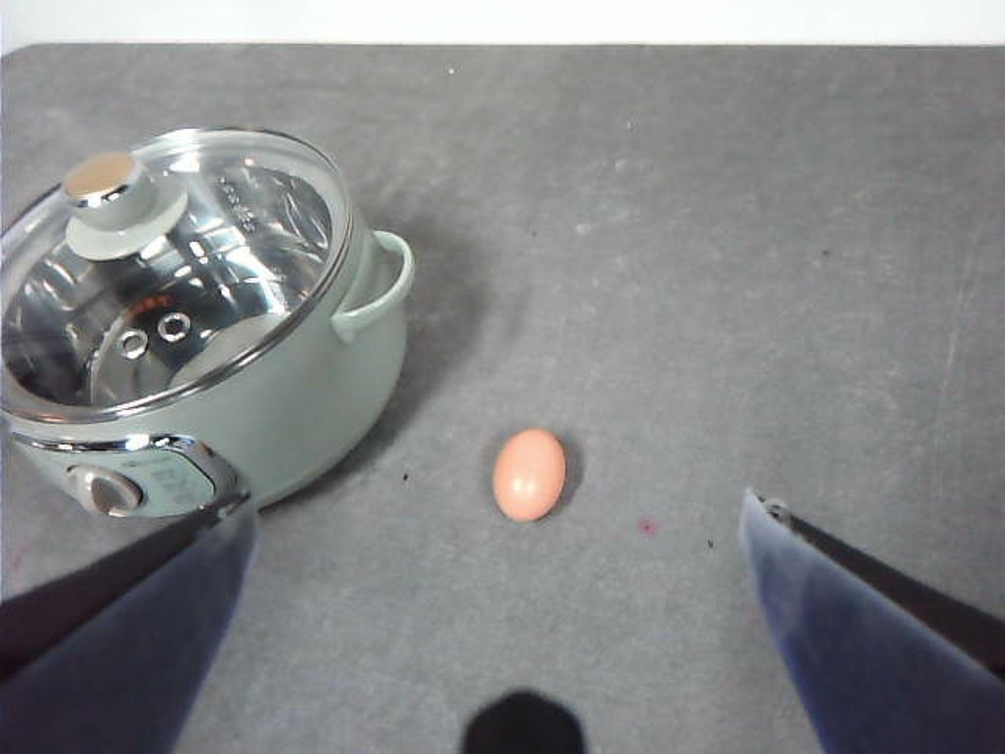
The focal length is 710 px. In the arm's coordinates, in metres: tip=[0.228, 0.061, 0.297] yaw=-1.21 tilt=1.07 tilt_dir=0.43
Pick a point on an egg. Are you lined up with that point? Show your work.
Egg: pixel (529, 473)
Spot straight below the gripper: below the image
Gap right in the image ≈ -0.020 m
Gap up in the image ≈ 0.162 m
Image right, in the arm's axes = (cos(yaw), sin(yaw)) = (cos(-1.21), sin(-1.21)) = (0.353, -0.936)
Image up, in the arm's axes = (-sin(yaw), cos(yaw)) = (0.936, 0.353)
Move = gap right × image right + gap up × image up = -0.020 × (0.353, -0.936) + 0.162 × (0.936, 0.353) = (0.145, 0.076) m
Target = tip + move = (0.228, 0.061) + (0.145, 0.076) = (0.373, 0.137) m
Length of the move = √(0.145² + 0.076²) = 0.164 m
Lined up (within 0.02 m)? 0.164 ≥ 0.02, so no
